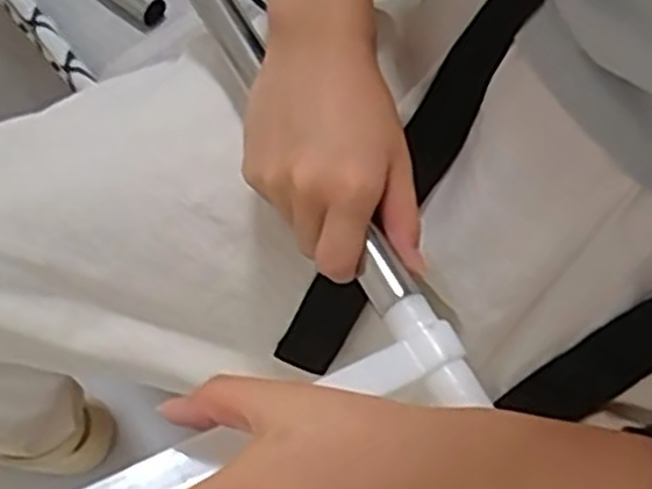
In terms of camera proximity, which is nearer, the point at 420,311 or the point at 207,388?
the point at 207,388

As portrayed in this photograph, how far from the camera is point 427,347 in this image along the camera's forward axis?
345 millimetres

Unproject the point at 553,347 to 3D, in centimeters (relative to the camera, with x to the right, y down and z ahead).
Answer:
(11.0, 5.0, 39.0)

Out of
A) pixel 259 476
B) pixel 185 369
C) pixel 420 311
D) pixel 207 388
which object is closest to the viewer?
pixel 259 476

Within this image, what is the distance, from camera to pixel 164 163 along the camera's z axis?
447 millimetres

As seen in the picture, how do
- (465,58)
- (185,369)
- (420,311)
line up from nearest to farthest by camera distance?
(420,311) < (465,58) < (185,369)

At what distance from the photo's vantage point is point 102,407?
0.855 metres

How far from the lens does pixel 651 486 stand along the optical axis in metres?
0.234

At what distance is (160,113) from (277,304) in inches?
4.96

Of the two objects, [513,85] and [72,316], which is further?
[72,316]

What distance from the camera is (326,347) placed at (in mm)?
465

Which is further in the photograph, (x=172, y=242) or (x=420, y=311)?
(x=172, y=242)

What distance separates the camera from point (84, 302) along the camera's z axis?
18.20 inches

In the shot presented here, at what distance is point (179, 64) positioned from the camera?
1.625 ft

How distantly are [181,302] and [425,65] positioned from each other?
0.186 m

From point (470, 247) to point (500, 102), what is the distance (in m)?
0.068

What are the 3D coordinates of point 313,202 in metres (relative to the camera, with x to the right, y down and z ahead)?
(-0.005, -0.018, 0.357)

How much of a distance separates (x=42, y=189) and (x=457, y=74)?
22.9 centimetres

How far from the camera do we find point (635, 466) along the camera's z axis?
9.37 inches

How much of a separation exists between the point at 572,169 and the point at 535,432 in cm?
13.9

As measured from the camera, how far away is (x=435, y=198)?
0.403 m

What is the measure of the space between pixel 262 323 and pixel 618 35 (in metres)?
0.245

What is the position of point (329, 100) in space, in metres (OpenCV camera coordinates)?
(0.002, -0.063, 0.364)
